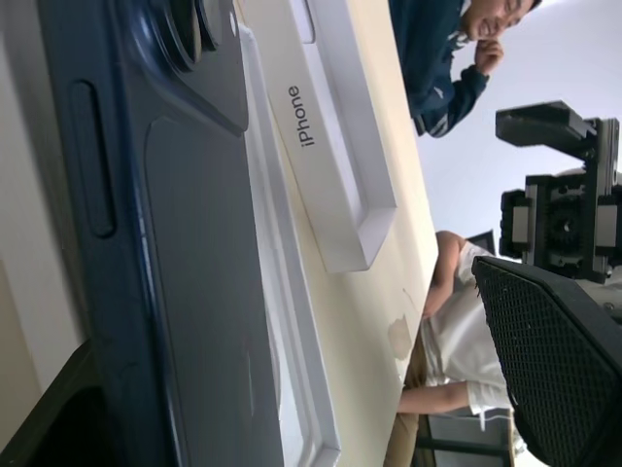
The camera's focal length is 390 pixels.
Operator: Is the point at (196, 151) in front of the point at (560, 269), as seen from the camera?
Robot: Yes
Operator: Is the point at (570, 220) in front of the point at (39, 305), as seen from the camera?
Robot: No
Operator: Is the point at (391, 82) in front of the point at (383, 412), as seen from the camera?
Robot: No
